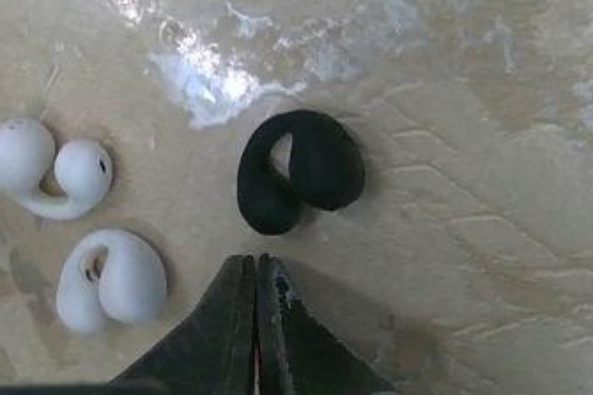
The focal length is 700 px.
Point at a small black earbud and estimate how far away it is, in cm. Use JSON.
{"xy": [326, 163], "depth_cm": 13.3}
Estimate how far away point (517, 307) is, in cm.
13.7
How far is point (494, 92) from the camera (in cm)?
12.9
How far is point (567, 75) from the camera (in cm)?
12.5
